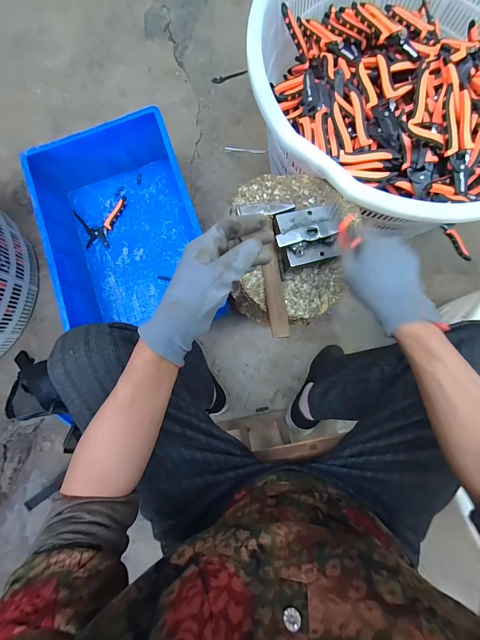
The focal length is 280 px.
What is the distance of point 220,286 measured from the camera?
0.803 ft

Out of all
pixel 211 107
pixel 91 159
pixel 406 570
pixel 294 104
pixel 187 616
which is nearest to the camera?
pixel 187 616

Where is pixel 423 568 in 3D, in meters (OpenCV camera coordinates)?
(0.434, 0.587, 0.656)

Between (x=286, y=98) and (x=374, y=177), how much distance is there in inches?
10.07

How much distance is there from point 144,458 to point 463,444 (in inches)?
12.64

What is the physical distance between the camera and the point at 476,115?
48.9cm

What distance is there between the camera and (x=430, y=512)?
374 mm

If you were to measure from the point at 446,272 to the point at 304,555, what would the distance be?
0.816 meters

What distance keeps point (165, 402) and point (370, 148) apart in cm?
58.6

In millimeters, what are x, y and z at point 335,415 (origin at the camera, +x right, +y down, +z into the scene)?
(183, 185, 536)

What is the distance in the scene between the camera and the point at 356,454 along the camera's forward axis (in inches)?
16.29

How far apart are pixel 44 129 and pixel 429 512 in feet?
4.206

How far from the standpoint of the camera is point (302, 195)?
1.500 feet

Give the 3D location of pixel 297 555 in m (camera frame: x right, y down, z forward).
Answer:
(0.049, 0.199, 0.235)

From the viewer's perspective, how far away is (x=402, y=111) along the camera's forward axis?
19.71 inches

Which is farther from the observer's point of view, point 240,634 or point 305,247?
point 305,247

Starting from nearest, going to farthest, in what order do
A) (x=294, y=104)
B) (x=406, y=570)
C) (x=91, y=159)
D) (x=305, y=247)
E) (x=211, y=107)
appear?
(x=406, y=570)
(x=305, y=247)
(x=294, y=104)
(x=91, y=159)
(x=211, y=107)

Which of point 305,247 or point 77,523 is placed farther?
point 305,247

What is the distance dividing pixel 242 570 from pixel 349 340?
614 millimetres

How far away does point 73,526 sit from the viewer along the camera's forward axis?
0.825ft

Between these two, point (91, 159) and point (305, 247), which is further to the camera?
point (91, 159)

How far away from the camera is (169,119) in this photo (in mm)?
827

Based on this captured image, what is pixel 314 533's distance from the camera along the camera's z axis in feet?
0.844
